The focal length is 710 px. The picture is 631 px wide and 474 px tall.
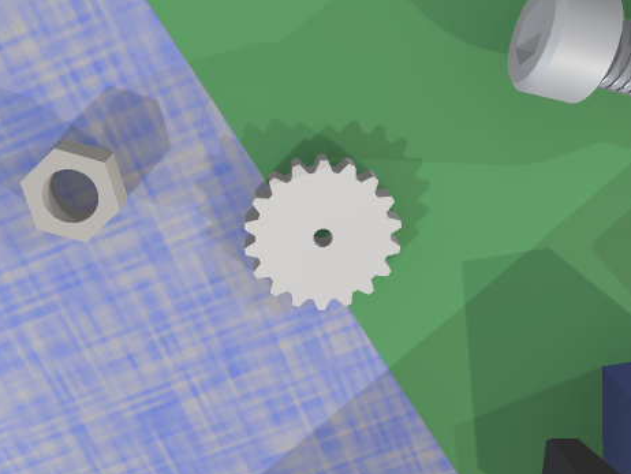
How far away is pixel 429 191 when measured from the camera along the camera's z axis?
0.743 ft

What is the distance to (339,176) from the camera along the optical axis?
0.700ft

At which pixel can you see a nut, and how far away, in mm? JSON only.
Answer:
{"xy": [56, 208], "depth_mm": 211}

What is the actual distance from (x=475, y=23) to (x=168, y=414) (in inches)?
6.43

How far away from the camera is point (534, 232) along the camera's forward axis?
23.4 centimetres

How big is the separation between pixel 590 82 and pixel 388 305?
9.3 centimetres

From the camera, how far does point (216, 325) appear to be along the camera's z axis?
237 mm

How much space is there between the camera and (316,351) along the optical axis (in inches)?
9.57

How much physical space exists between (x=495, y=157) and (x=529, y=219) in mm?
24

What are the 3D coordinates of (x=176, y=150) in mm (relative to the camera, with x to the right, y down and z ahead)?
(-43, -27, 216)

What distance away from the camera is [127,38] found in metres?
0.204

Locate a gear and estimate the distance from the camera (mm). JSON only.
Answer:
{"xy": [310, 212], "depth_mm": 216}

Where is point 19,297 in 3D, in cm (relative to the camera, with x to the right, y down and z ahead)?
(-9.7, 2.0, 22.8)

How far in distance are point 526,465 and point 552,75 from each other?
148 millimetres

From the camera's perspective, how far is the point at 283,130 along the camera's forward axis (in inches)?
8.51

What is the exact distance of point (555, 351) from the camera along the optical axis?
249 mm

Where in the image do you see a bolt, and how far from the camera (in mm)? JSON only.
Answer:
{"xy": [601, 51], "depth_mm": 184}
